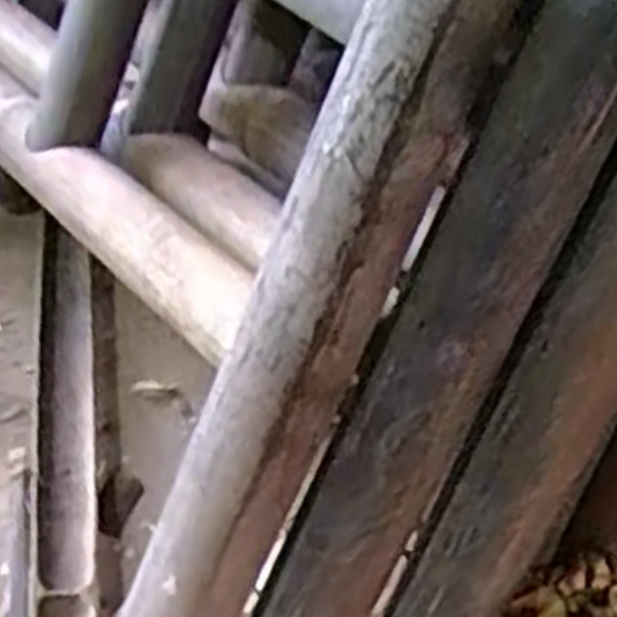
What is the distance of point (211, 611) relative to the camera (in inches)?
27.38

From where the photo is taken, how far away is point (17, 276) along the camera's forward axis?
1.03 meters

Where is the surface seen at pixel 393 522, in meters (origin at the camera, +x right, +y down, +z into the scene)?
(0.051, 0.129, 0.673)

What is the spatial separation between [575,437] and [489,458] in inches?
2.34

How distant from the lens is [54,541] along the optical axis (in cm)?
79.7

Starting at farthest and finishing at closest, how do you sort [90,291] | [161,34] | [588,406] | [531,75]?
1. [90,291]
2. [161,34]
3. [588,406]
4. [531,75]

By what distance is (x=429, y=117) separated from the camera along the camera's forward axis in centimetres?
56.9

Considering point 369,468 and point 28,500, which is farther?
point 28,500

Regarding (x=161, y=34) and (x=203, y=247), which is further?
(x=161, y=34)

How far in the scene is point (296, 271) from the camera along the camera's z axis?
603mm

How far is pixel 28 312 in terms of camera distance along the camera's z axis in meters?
1.00

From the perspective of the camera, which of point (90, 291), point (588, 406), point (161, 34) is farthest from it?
point (90, 291)

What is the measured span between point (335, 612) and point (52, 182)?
33.2 cm

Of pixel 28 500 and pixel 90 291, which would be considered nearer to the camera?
pixel 28 500

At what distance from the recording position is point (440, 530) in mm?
709

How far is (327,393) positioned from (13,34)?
46.6cm

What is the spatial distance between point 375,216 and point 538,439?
180 mm

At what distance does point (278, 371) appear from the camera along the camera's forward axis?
2.032 ft

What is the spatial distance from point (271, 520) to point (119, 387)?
1.030 ft

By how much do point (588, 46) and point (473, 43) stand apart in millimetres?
58

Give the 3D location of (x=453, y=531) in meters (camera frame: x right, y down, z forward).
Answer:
(0.092, 0.141, 0.705)

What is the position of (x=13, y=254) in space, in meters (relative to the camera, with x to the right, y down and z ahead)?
(-0.271, -0.050, 1.051)

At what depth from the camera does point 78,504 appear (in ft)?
2.70
